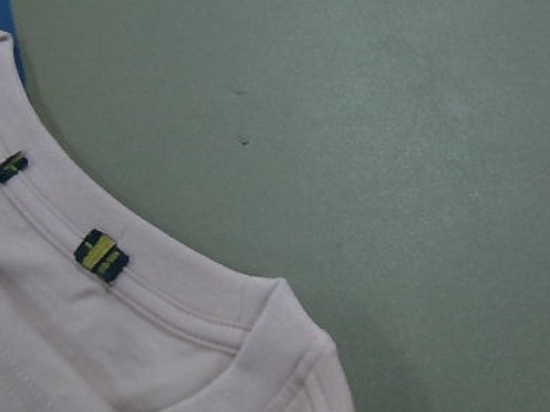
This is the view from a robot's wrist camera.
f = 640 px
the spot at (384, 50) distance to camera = 23.5 centimeters.
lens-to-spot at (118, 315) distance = 20.0 centimeters.
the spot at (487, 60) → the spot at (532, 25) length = 2.3 centimeters.
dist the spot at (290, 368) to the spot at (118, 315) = 5.8 centimeters.
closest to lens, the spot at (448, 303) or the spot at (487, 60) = The spot at (448, 303).
